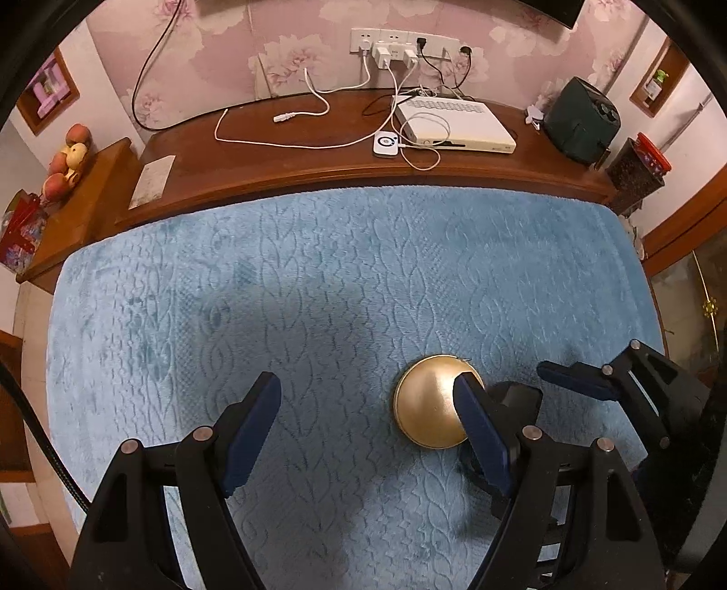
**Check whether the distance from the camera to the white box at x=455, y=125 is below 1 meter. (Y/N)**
Y.

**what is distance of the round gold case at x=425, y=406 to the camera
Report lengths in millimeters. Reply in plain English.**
The round gold case at x=425, y=406 lies at roughly 140 millimeters from the camera.

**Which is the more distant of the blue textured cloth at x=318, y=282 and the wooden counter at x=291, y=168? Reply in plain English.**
In this photo, of the blue textured cloth at x=318, y=282 and the wooden counter at x=291, y=168, the more distant one is the wooden counter.

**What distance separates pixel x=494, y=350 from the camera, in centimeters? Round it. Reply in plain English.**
The range from the camera to pixel x=494, y=350 is 17 centimeters.

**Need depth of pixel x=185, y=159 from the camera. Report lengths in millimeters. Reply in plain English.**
Pixel x=185, y=159 appears at a camera distance of 584 millimeters.

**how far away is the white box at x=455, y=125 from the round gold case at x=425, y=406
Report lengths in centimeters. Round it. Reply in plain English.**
The distance separating the round gold case at x=425, y=406 and the white box at x=455, y=125 is roughly 74 centimeters.

